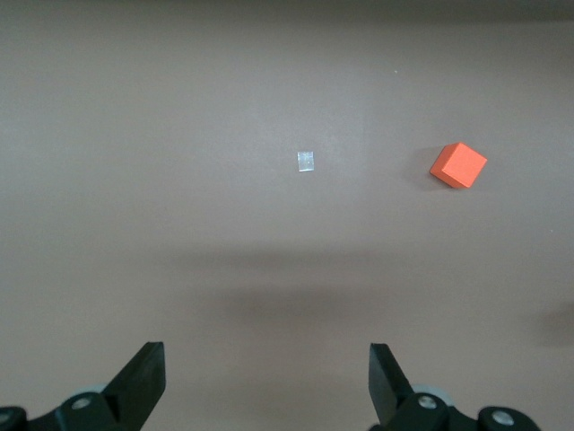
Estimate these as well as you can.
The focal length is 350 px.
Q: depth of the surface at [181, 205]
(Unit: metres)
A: About 0.559 metres from the camera.
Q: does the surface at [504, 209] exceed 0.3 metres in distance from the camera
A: yes
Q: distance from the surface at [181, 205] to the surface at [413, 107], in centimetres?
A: About 39.9 centimetres apart.
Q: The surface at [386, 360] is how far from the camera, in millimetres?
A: I'd say 131 millimetres.
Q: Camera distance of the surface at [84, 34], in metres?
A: Its depth is about 0.535 metres.
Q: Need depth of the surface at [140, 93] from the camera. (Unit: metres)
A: 0.543 metres.
